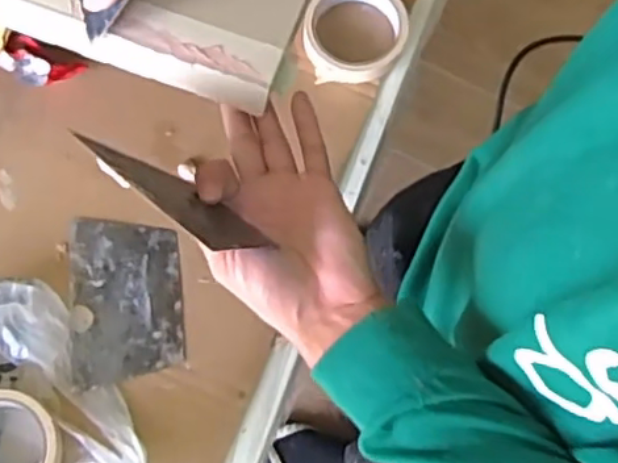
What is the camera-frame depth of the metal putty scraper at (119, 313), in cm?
65.9
